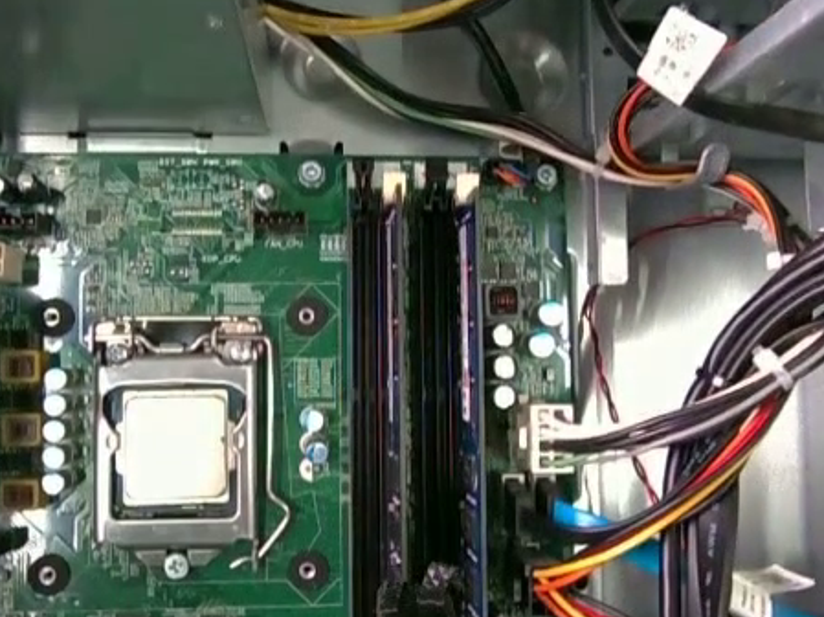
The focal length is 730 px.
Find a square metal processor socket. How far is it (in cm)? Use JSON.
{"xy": [175, 428], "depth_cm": 20.8}
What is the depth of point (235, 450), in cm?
21.0
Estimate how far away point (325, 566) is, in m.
0.21
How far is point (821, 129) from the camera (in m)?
0.16
